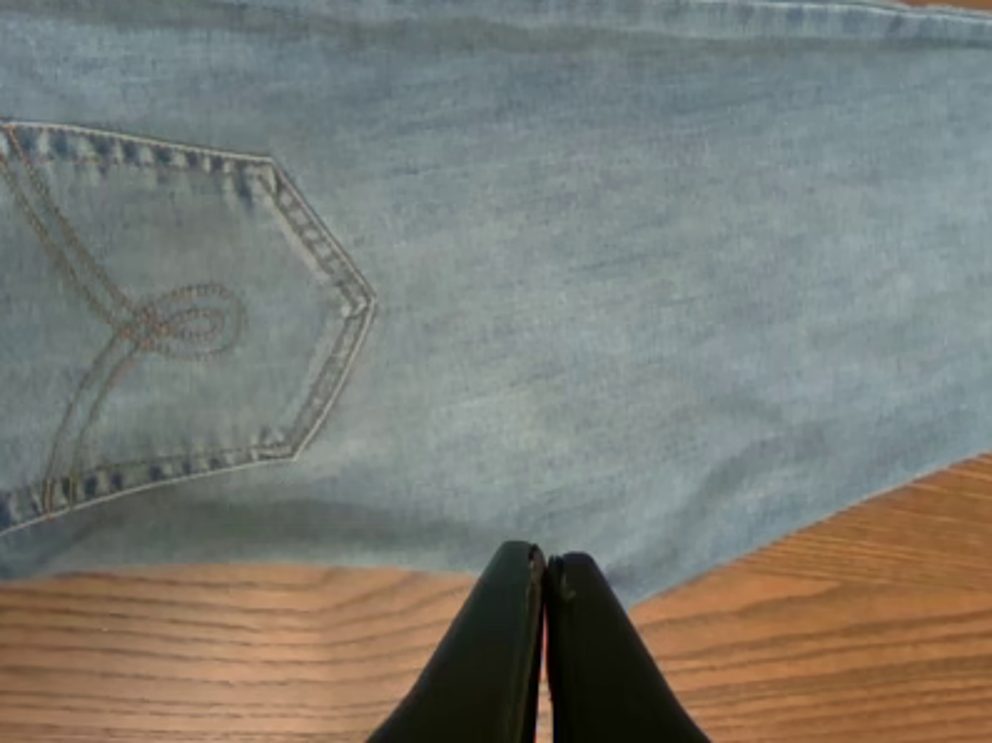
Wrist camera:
How far should the end effector advance along its axis to be level with the back pocket, in inches? Answer in JSON.
Answer: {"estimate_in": 7.2}
Is the target, the back pocket, left or right of where the fingers are? Answer in JSON.
Answer: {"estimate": "left"}
